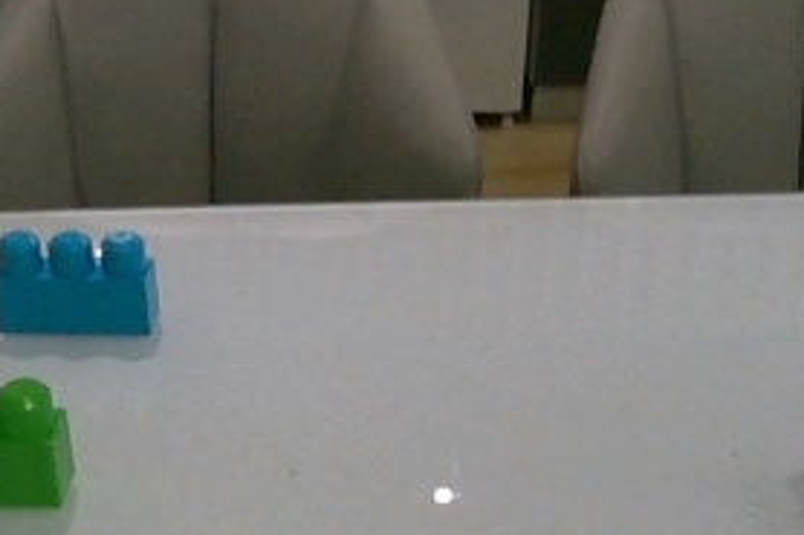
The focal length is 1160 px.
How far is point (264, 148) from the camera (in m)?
1.047
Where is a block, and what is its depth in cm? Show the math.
Position in the image: (67, 290)
Edge pixels: (75, 232), (75, 334)
Span in pixels = 334 - 232 = 102 px
Real span ~ 6.3 cm
Distance = focal length * real span / span in pixels = 1160 * 6.3 / 102 = 71.6 cm
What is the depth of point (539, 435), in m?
0.607
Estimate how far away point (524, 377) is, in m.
0.661
